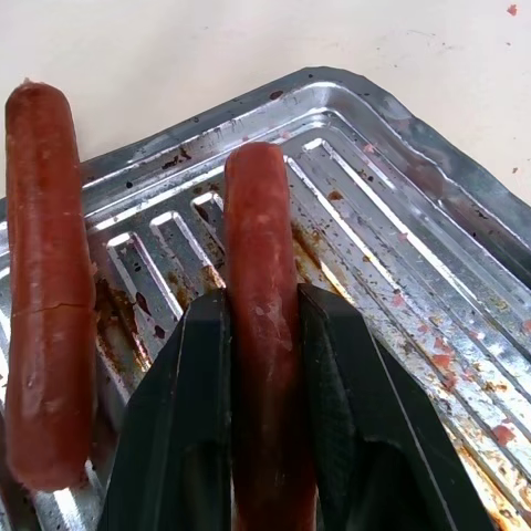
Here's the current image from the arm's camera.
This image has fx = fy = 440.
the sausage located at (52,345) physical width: 0.018 metres
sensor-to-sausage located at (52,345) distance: 0.092 metres
